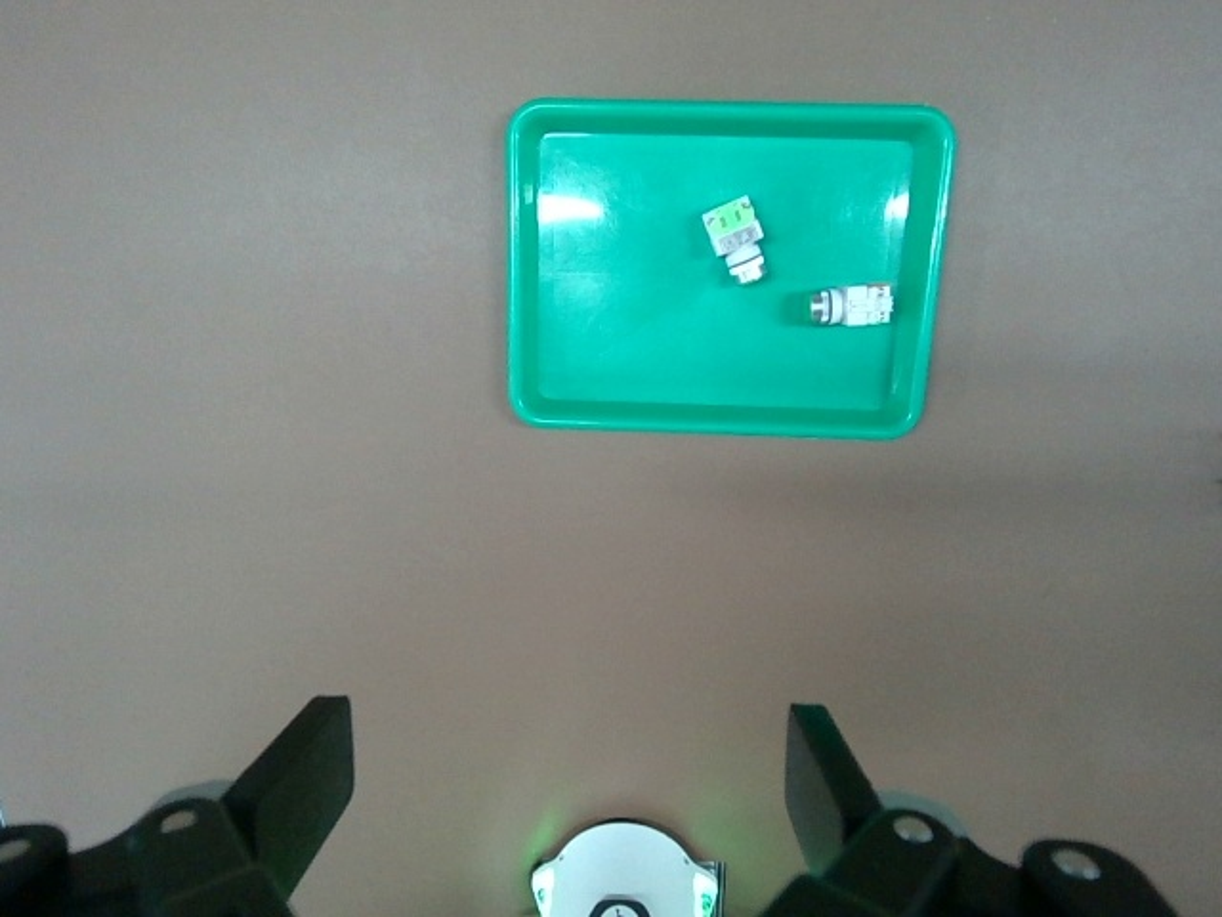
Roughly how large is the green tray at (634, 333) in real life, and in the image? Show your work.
Physical span ≈ 33.6 cm
Opposite edges: (509, 263), (939, 273)
Span in pixels = sqrt((939 - 509)^2 + (273 - 263)^2) = 430 px
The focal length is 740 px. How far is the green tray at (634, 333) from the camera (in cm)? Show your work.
Distance = focal length * physical span / span in pixels = 740 * 33.6 / 430 = 57.8 cm
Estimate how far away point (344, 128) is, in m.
0.583
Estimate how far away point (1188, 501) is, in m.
0.633
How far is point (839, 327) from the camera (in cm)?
60.8
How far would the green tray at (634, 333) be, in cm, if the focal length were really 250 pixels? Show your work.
Distance = focal length * physical span / span in pixels = 250 * 33.6 / 430 = 19.5 cm
